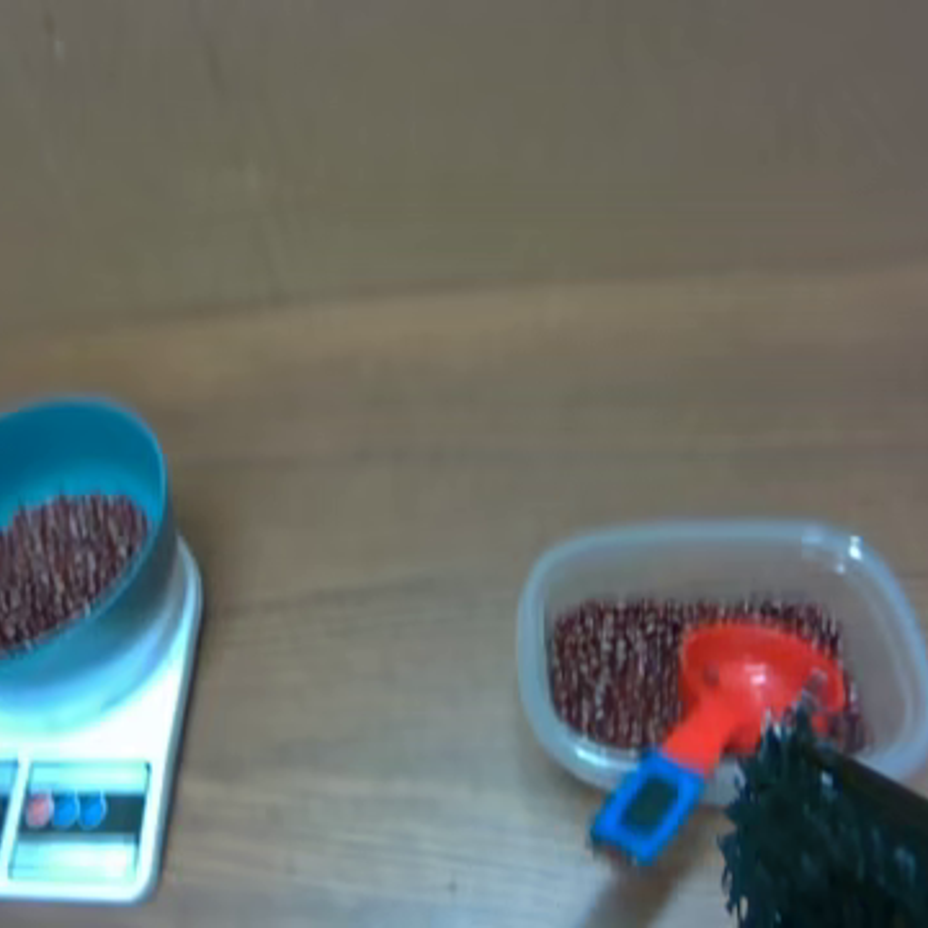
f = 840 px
**Question:** Am I to the right of the bowl @ (70,447), meaning I should slide left?
**Answer:** yes

**Question:** How far laterally do the gripper fingers have to travel to be aligned with the scale @ (47,813)?
**Answer:** 0.148 m to the left

**Question:** The bowl @ (70,447): still ahead of the fingertips after they advance 0.2 m in the direction they face?
**Answer:** yes

**Question:** Determine if the end effector, advanced 0.5 m along its pointing direction, would still be short of the scale @ (47,813).
**Answer:** no

**Question:** Up or down, going by the wrist camera, to point the end effector at the scale @ (47,813)?
**Answer:** down

**Question:** Is 0.5 m more than the distance from the fingertips to the red scoop @ (751,666)?
**Answer:** yes

